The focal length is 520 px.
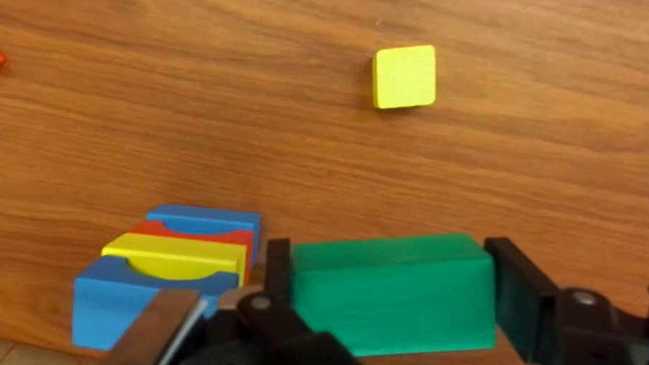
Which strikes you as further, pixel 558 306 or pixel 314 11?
pixel 314 11

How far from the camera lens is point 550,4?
0.964 ft

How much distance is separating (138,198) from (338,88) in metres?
0.138

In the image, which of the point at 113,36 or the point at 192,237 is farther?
the point at 113,36

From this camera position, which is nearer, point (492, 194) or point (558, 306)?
point (558, 306)

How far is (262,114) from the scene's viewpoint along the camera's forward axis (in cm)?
30.6

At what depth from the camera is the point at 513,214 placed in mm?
312

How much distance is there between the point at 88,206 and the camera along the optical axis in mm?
317

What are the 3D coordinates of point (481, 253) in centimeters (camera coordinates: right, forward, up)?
(4.9, 16.3, -2.2)

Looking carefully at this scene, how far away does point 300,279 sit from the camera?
158 millimetres

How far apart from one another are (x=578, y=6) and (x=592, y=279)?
15.7cm

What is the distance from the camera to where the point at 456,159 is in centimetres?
30.8

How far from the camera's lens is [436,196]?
0.311 m

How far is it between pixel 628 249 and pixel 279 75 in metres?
0.228

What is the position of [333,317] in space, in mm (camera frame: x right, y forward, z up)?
(3, 159, -42)

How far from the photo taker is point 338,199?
1.026ft

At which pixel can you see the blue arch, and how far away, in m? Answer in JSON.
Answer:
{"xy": [113, 310], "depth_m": 0.198}

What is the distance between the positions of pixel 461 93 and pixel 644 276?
0.510 ft
